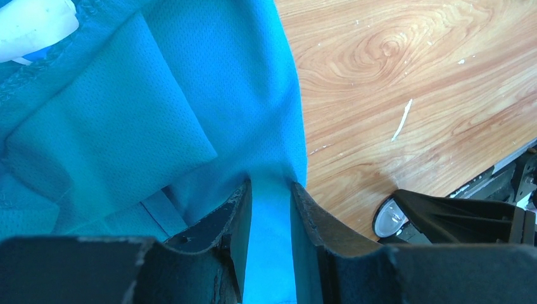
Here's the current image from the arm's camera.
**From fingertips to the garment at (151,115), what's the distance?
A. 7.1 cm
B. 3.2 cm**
A

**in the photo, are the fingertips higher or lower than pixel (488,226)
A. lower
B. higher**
B

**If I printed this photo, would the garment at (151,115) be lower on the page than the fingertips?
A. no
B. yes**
A

